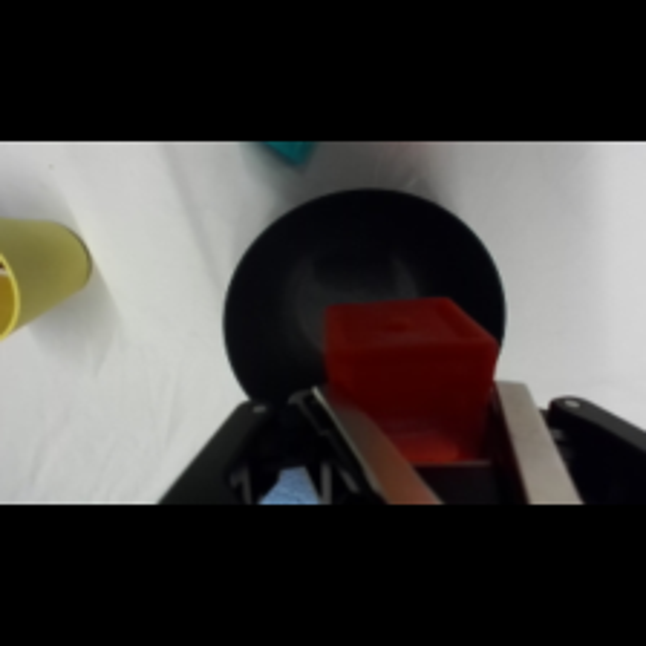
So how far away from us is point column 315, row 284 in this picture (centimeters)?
26.3 cm

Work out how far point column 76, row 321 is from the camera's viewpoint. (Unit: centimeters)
28.2 cm

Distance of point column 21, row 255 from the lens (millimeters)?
199 mm

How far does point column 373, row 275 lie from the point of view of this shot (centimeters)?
25.9 cm

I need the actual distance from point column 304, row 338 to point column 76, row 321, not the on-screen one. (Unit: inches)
7.3 in

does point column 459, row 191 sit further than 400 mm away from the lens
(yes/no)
no

